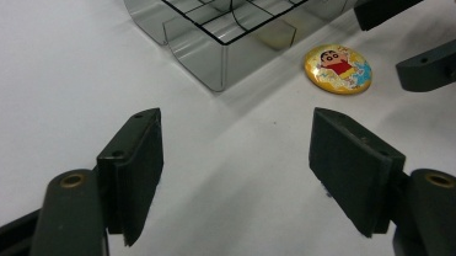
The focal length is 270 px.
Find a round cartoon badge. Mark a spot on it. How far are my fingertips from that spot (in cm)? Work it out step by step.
Where the fingertips would meet: pixel (237, 126), depth ≈ 11.4 cm
Round cartoon badge: pixel (338, 72), depth ≈ 17.3 cm
Ahead = object depth - fingertip depth = 17.3 - 11.4 = 5.9 cm
Right of the fingertips ≈ 7.1 cm
Down from the fingertips ≈ -3.1 cm
Total distance = √(ahead² + right² + down²) = √(5.9² + 7.1² + (-3.1)²) = 9.7 cm
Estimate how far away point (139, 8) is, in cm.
19.3
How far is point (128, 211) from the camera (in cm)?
6.1
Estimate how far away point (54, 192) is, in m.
0.054
